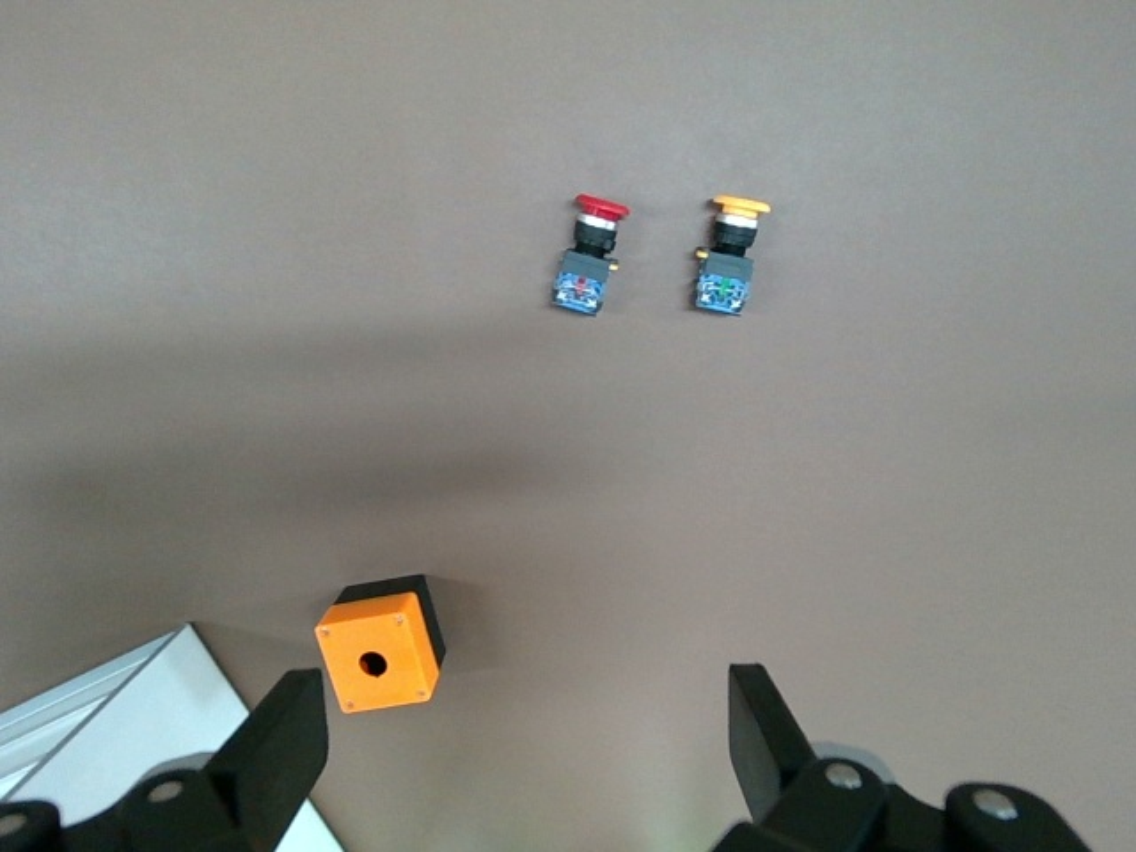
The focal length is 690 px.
Q1. Of two statements, 'the orange cube located at (375, 643) is left of the centre' and 'the orange cube located at (375, 643) is right of the centre', which is false, the second or the first?
A1. the second

Q2. To push the orange cube located at (375, 643) off the farther of the photo's left and right edges, which side of it do I poke, left or right?
A2. left

Q3. Suppose the picture is drawn on a screen starting at its bottom row. Which shows up first, the orange cube located at (375, 643) or the red button located at (590, 251)?
A3. the orange cube

